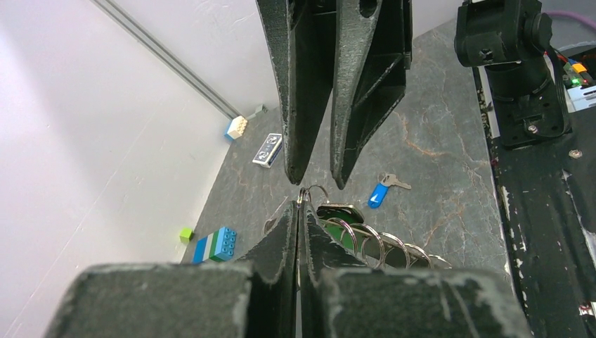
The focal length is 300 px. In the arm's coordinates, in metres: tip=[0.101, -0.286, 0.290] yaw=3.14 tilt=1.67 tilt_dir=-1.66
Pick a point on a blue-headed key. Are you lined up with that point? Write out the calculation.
Blue-headed key: at (390, 181)
Going straight down, the gripper lands: below the picture
Gap right in the picture ≈ -0.031 m
Gap up in the picture ≈ 0.240 m
Picture right, in the arm's axes = (cos(yaw), sin(yaw)) = (cos(3.14), sin(3.14)) = (-1.000, 0.002)
Picture up, in the arm's axes = (-sin(yaw), cos(yaw)) = (-0.002, -1.000)
Move = gap right × picture right + gap up × picture up = -0.031 × (-1.000, 0.002) + 0.240 × (-0.002, -1.000) = (0.031, -0.240) m
New position = tip + move = (0.101, -0.286) + (0.031, -0.240) = (0.132, -0.526) m
Length of the move = √(0.031² + (-0.240)²) = 0.242 m
Lined up (within 0.02 m)? 0.242 ≥ 0.02, so no
